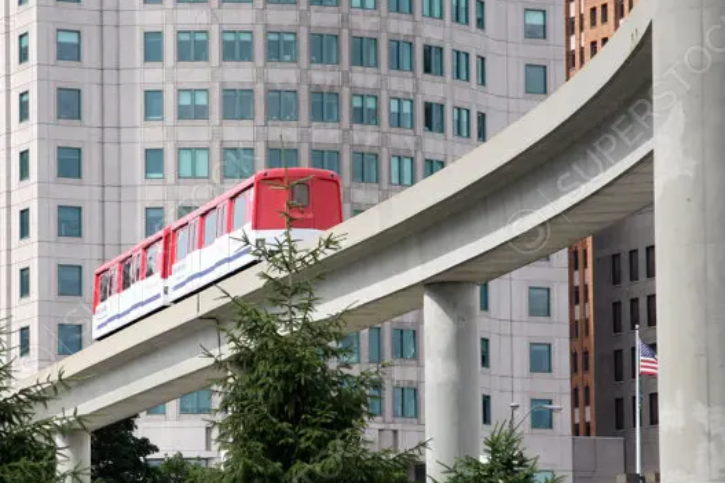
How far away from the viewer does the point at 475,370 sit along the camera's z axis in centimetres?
4219

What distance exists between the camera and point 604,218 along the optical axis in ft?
126

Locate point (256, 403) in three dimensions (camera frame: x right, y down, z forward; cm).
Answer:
(-126, 193, 2662)

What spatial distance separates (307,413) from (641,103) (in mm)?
9575

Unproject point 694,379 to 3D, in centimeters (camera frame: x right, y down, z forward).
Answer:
(368, 153, 2512)

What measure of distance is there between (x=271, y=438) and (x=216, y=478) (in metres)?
0.81

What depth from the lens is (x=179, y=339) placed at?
55744 mm

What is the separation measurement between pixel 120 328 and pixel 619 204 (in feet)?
125

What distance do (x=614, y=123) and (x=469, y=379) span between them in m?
8.55

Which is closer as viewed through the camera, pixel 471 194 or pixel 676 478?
pixel 676 478

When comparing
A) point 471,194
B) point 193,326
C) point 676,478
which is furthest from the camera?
point 193,326

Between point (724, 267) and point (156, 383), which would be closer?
point (724, 267)

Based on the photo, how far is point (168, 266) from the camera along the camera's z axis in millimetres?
65811

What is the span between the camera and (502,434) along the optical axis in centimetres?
3186

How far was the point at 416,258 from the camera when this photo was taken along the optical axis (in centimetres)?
4250

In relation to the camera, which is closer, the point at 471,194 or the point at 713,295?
the point at 713,295

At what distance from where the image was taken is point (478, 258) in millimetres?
40361

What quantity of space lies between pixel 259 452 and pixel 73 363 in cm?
3646

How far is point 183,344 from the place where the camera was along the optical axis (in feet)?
182

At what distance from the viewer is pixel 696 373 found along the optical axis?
82.4 ft

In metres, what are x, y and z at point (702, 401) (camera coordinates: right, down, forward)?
(3.75, 1.77, 24.97)

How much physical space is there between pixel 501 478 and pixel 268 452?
565 cm

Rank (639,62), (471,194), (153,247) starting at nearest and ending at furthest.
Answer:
1. (639,62)
2. (471,194)
3. (153,247)
